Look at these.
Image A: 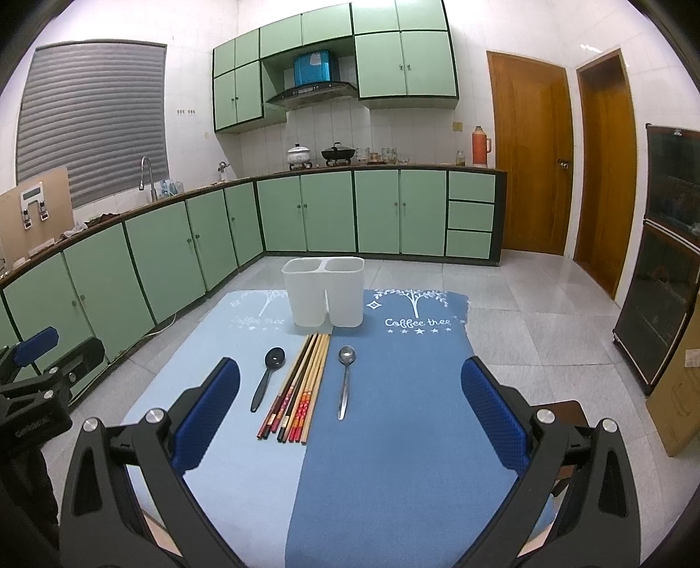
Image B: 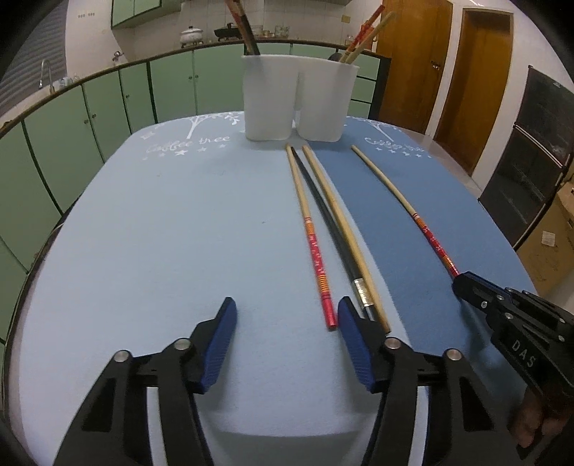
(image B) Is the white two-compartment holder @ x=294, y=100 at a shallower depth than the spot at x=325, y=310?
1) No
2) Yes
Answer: 1)
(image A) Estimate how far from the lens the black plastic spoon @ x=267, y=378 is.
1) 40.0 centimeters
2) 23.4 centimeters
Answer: 1)
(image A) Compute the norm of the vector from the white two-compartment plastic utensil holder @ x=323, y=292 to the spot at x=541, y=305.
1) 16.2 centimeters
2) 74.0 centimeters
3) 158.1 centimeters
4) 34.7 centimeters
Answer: 3)
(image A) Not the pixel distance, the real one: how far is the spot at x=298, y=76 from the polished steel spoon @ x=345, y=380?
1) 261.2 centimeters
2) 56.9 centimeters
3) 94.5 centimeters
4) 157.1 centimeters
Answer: 1)
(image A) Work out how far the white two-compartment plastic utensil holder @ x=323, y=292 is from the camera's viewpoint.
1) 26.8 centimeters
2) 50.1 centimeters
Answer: 2)
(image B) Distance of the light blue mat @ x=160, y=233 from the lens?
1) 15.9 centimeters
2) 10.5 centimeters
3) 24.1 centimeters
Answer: 1)
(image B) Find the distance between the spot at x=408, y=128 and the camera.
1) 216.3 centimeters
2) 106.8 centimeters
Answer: 1)
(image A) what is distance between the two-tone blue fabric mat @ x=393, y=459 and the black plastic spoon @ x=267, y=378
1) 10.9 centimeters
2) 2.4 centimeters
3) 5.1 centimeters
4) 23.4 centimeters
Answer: 4)
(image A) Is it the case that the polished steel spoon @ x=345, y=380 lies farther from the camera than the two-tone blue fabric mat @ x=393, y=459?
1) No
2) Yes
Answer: 2)
